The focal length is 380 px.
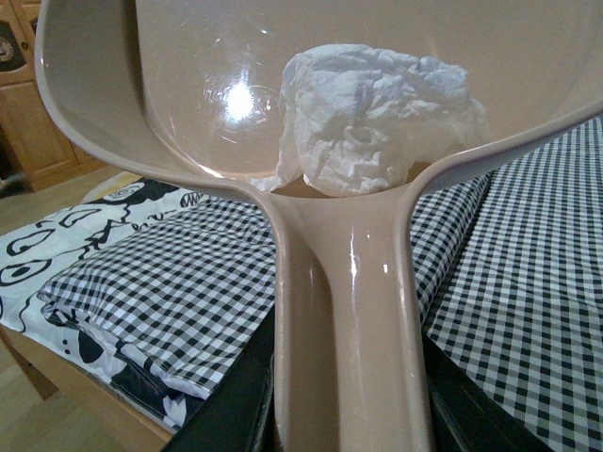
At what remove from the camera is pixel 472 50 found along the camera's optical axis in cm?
16.4

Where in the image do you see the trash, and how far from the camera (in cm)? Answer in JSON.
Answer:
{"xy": [372, 117], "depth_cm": 10.3}

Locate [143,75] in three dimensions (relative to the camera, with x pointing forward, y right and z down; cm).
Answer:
(19.0, -8.0, -7.9)

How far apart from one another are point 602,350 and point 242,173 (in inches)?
20.12

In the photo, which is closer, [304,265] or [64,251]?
[304,265]

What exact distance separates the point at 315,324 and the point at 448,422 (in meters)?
0.03

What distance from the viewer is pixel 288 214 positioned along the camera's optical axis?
0.09 m

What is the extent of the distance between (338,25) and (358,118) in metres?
0.10

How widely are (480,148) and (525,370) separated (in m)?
0.46

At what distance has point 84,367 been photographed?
1.756 ft

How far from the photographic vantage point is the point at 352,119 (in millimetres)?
102

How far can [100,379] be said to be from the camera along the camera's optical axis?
519 mm

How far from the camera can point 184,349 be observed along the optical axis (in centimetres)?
43.0

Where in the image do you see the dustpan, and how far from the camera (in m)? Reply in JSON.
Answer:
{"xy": [189, 104], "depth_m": 0.185}

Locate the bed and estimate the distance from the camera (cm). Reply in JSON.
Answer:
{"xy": [528, 283], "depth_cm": 56.4}

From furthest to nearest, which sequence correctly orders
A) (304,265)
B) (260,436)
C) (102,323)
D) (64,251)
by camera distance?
(64,251) → (102,323) → (304,265) → (260,436)

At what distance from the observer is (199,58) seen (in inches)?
7.49

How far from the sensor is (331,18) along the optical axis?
0.18 metres

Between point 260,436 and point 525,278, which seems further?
point 525,278

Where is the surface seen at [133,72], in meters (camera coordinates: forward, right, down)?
(0.189, -0.085, -0.081)
